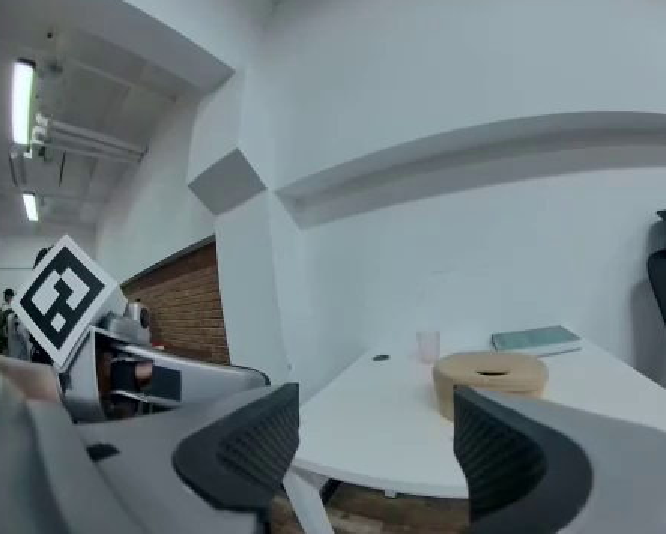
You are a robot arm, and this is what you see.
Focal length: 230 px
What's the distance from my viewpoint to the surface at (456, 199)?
29.2 inches.
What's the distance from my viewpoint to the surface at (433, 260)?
30.8 inches.
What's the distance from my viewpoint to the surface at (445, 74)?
23.9 inches.
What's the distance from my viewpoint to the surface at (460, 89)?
23.0 inches.
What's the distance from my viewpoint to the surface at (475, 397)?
2.6 inches.
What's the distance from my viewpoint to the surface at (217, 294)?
58.1 inches.
